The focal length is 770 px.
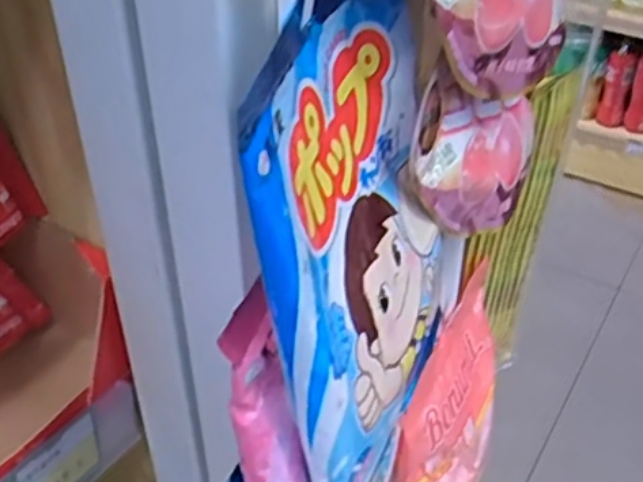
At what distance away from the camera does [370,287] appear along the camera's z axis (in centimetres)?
27.9

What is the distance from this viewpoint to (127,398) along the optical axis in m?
0.356

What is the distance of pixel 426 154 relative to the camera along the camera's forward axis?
310 mm

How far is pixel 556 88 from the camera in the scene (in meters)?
0.440

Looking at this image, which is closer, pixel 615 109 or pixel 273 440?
pixel 273 440

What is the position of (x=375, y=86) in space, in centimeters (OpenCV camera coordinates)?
(2.0, -5.8, 28.7)

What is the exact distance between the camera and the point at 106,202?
0.289 metres

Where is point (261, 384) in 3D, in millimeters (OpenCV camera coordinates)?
(-18, 45, 243)

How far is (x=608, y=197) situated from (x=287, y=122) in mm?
1815

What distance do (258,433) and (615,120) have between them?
1877mm

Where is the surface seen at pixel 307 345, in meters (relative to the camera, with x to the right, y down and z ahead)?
(-0.004, 0.031, 0.229)

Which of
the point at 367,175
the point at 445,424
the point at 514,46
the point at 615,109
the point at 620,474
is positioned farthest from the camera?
the point at 615,109

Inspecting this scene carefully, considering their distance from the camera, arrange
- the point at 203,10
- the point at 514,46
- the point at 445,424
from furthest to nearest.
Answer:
the point at 445,424, the point at 514,46, the point at 203,10

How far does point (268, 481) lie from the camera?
0.260 meters

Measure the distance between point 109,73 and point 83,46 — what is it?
0.038 ft

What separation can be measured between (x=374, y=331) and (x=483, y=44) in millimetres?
119

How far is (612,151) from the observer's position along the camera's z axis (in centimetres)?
187.5

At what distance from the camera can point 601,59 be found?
1.890 meters

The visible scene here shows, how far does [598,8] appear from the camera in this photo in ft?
6.115

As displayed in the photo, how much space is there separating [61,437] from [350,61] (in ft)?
0.633

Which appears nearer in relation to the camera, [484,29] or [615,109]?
[484,29]

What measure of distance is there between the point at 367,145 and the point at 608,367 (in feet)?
4.302

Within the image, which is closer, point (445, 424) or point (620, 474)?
point (445, 424)
